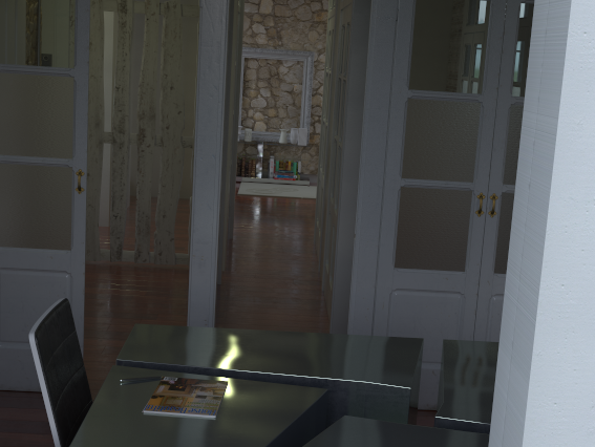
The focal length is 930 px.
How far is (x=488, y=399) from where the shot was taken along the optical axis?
309cm

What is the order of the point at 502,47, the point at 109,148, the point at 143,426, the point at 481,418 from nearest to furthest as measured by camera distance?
the point at 143,426
the point at 481,418
the point at 502,47
the point at 109,148

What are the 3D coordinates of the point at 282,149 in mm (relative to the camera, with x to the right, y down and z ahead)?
(-203, -1028, 12927)

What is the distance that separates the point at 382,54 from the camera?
4.41 metres

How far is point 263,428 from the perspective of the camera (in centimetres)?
274

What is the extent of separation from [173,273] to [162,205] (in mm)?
557

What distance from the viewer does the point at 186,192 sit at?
36.0 feet

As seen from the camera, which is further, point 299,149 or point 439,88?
point 299,149

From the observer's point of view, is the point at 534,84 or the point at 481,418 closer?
the point at 534,84

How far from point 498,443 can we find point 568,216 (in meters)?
0.42

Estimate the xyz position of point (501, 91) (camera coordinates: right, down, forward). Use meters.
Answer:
(0.98, -0.63, 4.46)

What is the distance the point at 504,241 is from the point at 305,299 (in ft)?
7.91

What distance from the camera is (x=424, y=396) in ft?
15.5

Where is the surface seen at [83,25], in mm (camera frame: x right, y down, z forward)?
(-1001, -926, 4370)

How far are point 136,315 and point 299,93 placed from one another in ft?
23.5

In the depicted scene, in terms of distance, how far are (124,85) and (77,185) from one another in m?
2.89

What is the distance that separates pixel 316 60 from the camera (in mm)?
12717

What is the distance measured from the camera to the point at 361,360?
3412mm

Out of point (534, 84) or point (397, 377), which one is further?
point (397, 377)

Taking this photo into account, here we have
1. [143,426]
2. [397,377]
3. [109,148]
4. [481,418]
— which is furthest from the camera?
[109,148]

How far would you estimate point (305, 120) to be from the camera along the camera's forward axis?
12773mm

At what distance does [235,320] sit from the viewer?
20.1 ft

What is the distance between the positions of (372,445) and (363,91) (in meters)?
3.30
